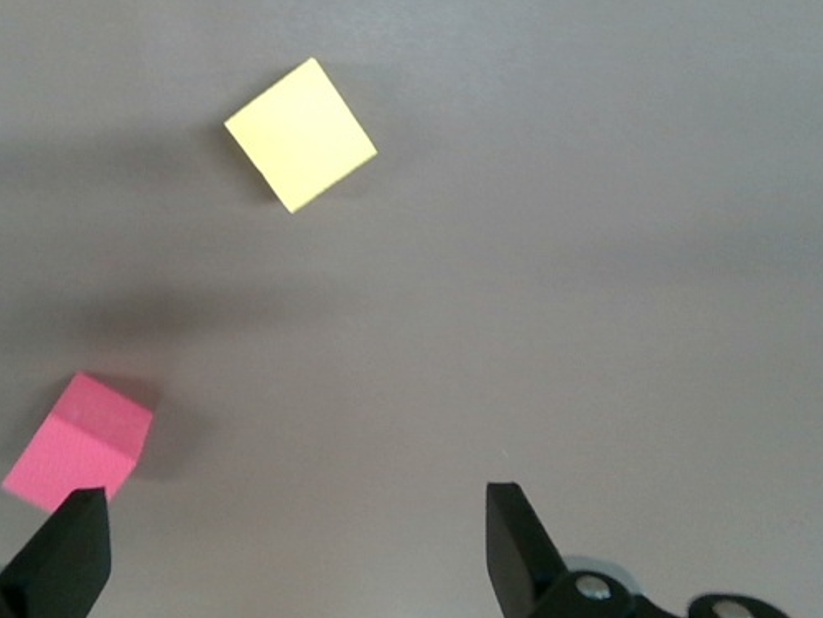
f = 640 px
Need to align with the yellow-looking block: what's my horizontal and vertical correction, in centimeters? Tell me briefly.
About 1.1cm to the left and 10.9cm up.
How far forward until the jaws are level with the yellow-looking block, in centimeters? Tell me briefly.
Approximately 20.2cm.
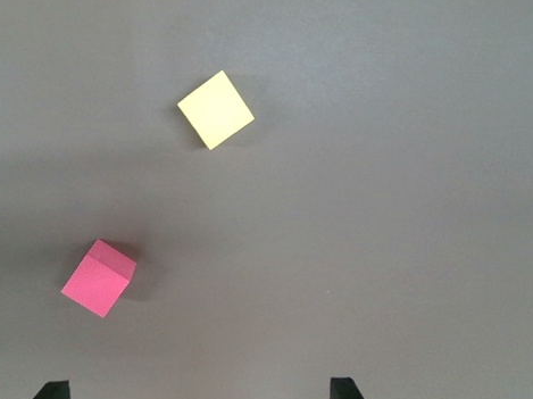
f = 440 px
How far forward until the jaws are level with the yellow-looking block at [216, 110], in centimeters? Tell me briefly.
Approximately 33.4cm.
